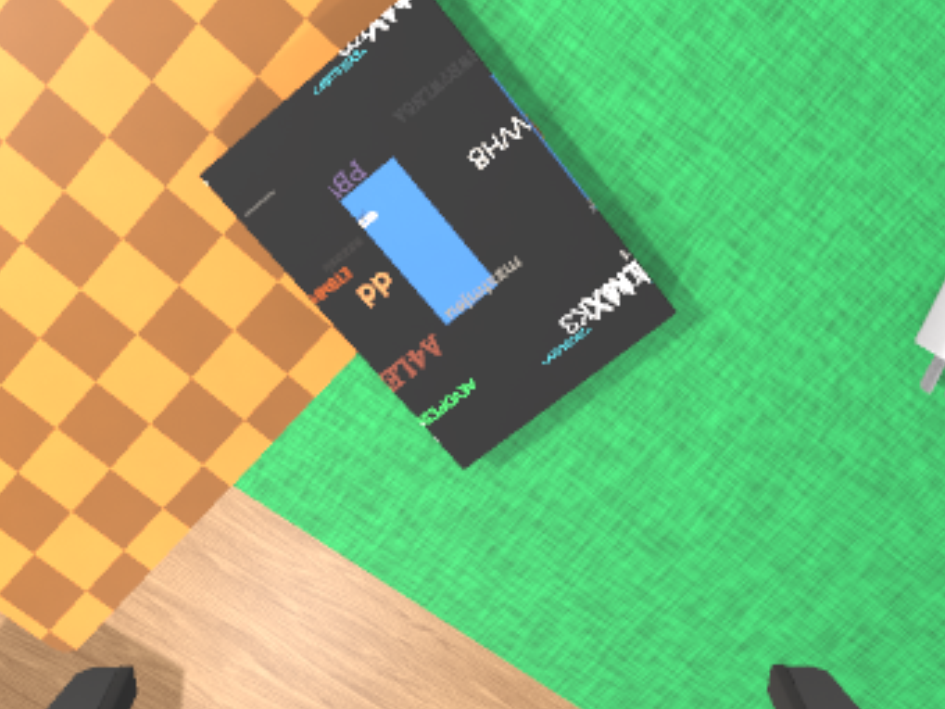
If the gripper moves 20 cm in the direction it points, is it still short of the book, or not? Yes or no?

yes

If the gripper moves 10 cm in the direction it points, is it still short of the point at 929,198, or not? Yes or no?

yes

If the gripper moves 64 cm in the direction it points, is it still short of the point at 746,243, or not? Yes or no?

no

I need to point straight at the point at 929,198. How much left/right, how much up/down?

22.4 cm to the right; 0.7 cm up

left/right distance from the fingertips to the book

0.6 cm to the left

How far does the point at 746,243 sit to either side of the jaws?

14.0 cm to the right

